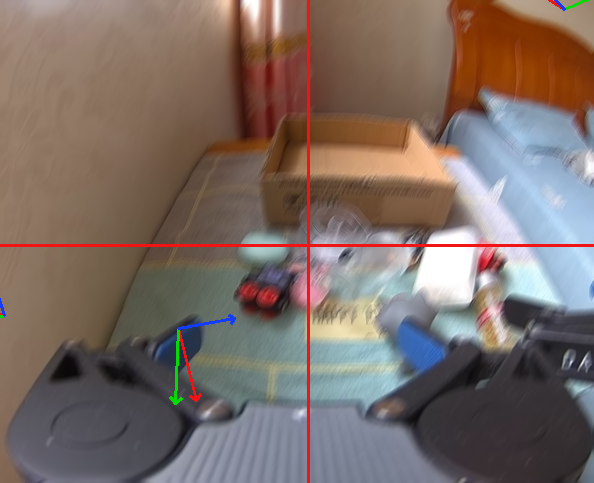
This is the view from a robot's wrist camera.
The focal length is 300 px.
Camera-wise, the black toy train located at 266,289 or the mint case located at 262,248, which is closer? The black toy train
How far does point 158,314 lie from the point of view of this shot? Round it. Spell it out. Thirty-one centimetres
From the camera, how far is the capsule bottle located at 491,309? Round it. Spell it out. Twenty-six centimetres
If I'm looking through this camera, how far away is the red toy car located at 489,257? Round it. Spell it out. Thirty-two centimetres
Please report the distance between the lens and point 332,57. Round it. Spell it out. One hundred thirty centimetres
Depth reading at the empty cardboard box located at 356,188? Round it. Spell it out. Thirty-six centimetres
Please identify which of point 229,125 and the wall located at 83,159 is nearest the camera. The wall located at 83,159
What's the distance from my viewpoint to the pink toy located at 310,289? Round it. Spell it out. Thirty centimetres
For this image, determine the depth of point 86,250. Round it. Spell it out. Twenty-six centimetres
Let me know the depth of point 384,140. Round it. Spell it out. Fifty-six centimetres
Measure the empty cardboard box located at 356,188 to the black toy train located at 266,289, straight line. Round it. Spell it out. Seventeen centimetres
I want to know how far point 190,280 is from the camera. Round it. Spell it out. Thirty-four centimetres
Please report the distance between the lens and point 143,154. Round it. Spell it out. Thirty-seven centimetres
